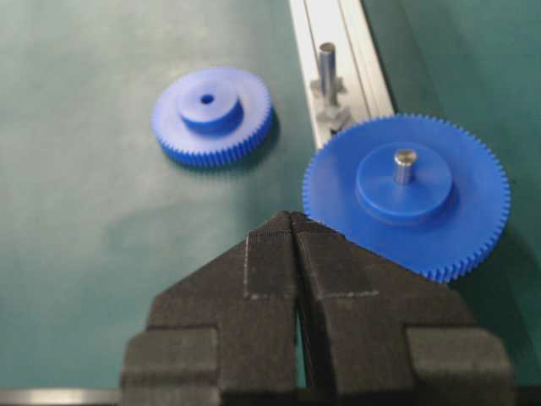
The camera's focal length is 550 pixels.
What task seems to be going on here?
The gripper seems to be assembling gears onto upright metal pins, or taking them off.

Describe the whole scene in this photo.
Two blue toothed gears are on or above a dark green surface, the larger one on a metal pin and the smaller one lying loose to the left. A silver rail with an upright metal pin runs up toward the top of the photo. Dark gripper fingers reach in from the bottom edge.

For this image, determine the depth of the large gear seen at (406, 191). [centimetres] Format: JSON
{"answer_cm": 29.8}

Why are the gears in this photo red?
They aren't red; both gears are blue.

